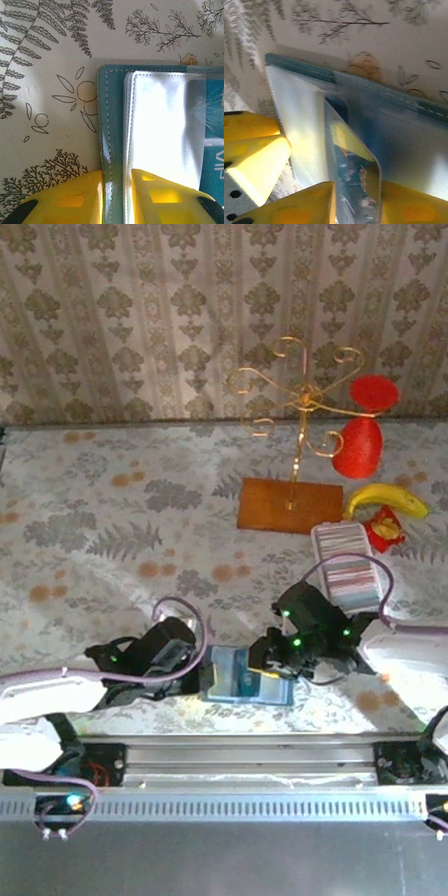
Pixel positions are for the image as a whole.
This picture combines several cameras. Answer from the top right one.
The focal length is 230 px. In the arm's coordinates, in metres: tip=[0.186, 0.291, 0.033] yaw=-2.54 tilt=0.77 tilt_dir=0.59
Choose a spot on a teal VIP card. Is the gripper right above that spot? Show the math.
Teal VIP card: pixel (355, 170)
Spot straight below the gripper: (357, 190)
Error right in the image ≈ -0.002 m
Error up in the image ≈ 0.008 m
Image right, in the arm's axes = (cos(yaw), sin(yaw)) = (cos(-2.54), sin(-2.54)) = (-0.824, -0.566)
Image up, in the arm's axes = (-sin(yaw), cos(yaw)) = (0.566, -0.824)
Move = error right × image right + error up × image up = -0.002 × (-0.824, -0.566) + 0.008 × (0.566, -0.824) = (0.006, -0.005) m
Goal = tip + move = (0.186, 0.291) + (0.006, -0.005) = (0.192, 0.286) m
Distance to move = √(0.006² + (-0.005)²) = 0.008 m
Lined up (within 0.02 m)? 0.008 < 0.02, so yes
